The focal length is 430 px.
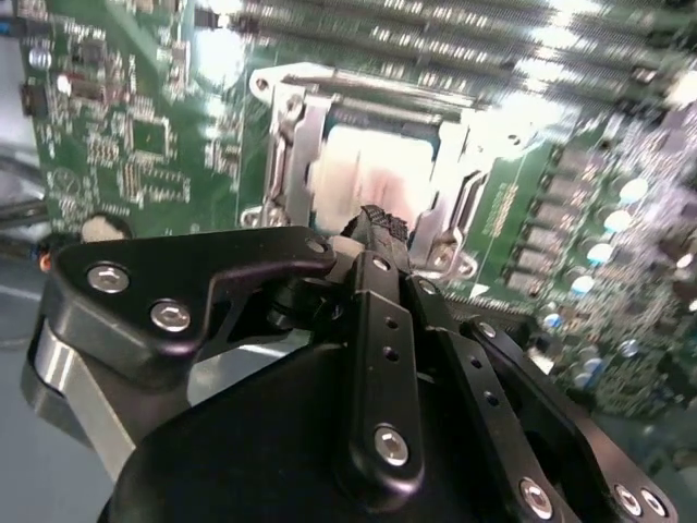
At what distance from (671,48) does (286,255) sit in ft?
0.438

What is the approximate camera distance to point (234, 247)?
94 mm

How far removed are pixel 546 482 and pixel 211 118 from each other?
0.158 meters

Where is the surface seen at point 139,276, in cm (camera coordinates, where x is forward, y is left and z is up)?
(7.4, 3.5, -0.3)

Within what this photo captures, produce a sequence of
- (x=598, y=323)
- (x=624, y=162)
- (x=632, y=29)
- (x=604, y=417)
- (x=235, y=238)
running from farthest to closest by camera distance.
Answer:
(x=604, y=417) > (x=598, y=323) > (x=624, y=162) > (x=632, y=29) > (x=235, y=238)

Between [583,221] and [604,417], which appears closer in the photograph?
[583,221]

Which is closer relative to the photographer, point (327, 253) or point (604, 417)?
point (327, 253)

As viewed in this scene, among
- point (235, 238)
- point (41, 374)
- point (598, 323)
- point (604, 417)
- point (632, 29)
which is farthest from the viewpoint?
point (604, 417)

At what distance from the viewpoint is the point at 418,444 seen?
0.214 ft

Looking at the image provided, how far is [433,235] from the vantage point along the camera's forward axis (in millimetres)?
173

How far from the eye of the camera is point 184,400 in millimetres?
70

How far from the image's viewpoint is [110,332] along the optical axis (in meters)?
0.064

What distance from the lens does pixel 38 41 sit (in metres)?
0.161

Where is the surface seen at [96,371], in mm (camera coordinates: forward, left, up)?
(66, 38, -17)

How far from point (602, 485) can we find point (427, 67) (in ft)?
0.425

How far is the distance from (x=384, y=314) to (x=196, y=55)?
0.124 metres

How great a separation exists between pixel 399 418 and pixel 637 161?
144 millimetres

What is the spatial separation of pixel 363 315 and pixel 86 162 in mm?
157

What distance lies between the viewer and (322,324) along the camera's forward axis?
110 millimetres

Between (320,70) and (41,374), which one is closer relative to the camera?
(41,374)

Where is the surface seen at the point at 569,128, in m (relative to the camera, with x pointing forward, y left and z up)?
(0.153, -0.079, 0.047)

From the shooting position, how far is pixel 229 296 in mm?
89

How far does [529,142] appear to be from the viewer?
156 millimetres
